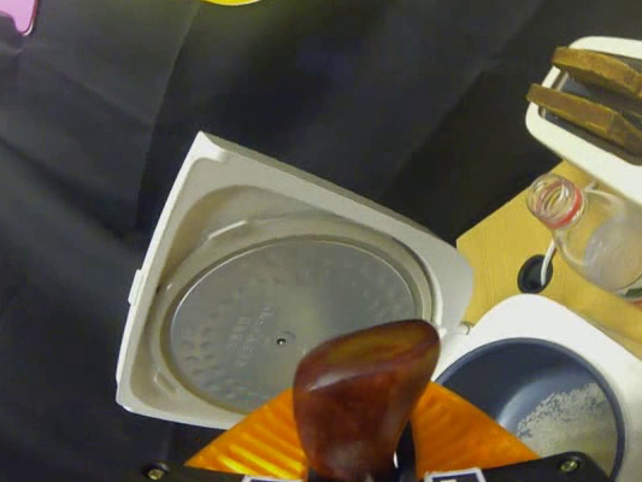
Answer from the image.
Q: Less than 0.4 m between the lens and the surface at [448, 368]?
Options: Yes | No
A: Yes
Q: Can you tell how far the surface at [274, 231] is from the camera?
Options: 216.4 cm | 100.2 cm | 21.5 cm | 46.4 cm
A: 21.5 cm
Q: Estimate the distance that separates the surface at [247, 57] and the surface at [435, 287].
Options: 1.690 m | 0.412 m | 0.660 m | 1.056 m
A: 0.412 m
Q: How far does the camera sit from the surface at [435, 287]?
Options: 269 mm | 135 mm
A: 269 mm
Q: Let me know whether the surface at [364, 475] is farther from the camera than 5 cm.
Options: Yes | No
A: Yes
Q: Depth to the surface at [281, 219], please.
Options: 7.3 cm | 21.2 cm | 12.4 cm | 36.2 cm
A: 21.2 cm
